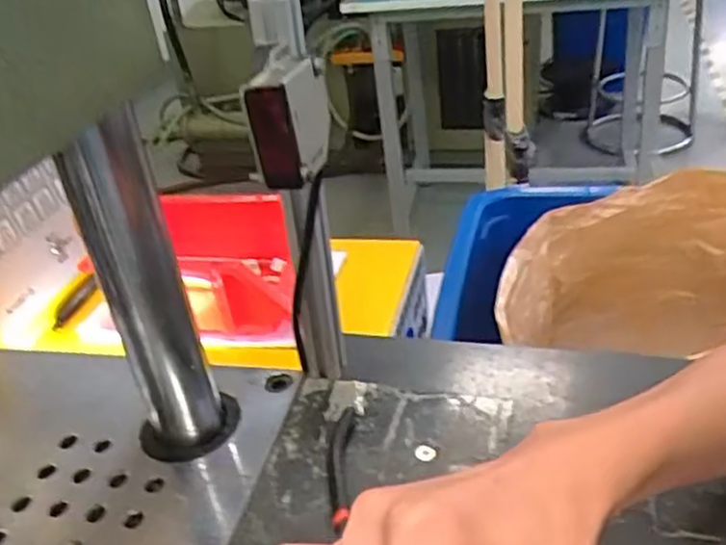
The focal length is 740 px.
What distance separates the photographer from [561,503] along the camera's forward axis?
26.5 cm

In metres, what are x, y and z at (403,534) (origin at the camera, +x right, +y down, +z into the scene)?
(0.013, 0.082, 0.231)

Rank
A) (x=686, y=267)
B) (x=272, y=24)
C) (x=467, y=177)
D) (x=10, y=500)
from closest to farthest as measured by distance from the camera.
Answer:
(x=272, y=24) → (x=10, y=500) → (x=686, y=267) → (x=467, y=177)

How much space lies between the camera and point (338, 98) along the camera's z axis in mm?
2662

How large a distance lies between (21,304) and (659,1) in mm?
1779

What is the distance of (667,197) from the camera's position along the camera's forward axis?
957 mm

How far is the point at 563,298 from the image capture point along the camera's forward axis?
102.7cm

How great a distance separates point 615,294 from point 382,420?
696mm

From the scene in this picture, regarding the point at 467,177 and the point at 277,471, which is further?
the point at 467,177

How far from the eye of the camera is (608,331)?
3.600 ft

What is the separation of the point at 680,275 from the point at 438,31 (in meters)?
1.406

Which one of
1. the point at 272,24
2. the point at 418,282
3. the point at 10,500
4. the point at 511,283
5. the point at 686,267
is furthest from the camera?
the point at 686,267

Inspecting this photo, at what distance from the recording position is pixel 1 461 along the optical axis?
47.5 cm

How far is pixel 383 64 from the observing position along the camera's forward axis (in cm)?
203.8

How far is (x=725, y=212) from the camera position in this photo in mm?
962

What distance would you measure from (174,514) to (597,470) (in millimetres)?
248

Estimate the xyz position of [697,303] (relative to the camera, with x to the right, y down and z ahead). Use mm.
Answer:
(477, 45, 1059)

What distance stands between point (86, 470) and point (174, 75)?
84.61 inches

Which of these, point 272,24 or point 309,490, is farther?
point 309,490

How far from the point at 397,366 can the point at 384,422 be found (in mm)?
50

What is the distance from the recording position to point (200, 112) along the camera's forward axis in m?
2.634

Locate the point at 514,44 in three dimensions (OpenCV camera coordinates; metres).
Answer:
(0.394, -0.592, 1.932)
